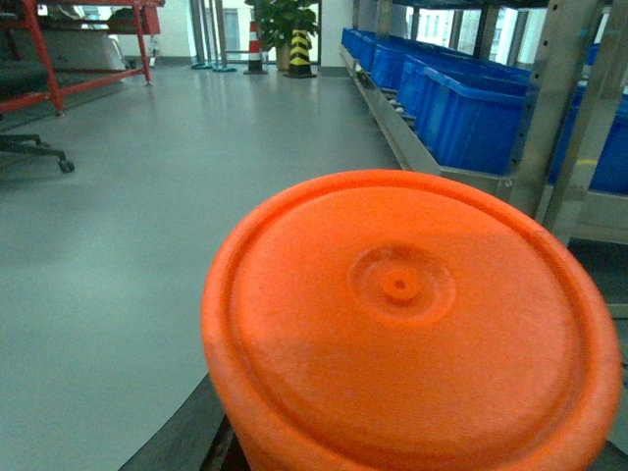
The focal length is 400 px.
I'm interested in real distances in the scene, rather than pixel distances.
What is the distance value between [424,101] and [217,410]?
106.3 centimetres

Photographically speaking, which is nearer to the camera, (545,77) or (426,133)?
(545,77)

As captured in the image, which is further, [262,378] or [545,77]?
[545,77]

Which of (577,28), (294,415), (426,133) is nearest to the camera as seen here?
(294,415)

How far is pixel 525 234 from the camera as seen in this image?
69 millimetres

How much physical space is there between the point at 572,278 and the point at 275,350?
0.051 m

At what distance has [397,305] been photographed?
0.068 metres

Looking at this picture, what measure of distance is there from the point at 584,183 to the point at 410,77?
734 mm

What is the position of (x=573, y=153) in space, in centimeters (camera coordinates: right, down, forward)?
(43.1, -15.4, 66.6)

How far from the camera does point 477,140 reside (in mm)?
795

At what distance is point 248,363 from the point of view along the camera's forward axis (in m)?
0.063

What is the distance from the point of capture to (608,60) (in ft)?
1.911

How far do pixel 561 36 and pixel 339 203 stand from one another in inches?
28.82

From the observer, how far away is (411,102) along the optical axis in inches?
49.24

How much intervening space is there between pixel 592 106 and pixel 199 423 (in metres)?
0.756

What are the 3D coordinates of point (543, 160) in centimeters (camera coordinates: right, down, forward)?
(40.3, -15.1, 71.0)

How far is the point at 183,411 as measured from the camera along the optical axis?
0.233 feet

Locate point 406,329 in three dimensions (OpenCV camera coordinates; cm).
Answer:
(1.5, 1.5, 6.7)

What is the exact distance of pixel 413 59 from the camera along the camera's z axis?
1.257 meters

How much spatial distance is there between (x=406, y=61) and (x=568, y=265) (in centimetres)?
142.6

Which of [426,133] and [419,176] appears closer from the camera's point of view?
[419,176]

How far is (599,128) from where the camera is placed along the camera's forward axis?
63.5 centimetres

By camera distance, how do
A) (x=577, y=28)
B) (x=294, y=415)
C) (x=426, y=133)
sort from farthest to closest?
(x=426, y=133)
(x=577, y=28)
(x=294, y=415)
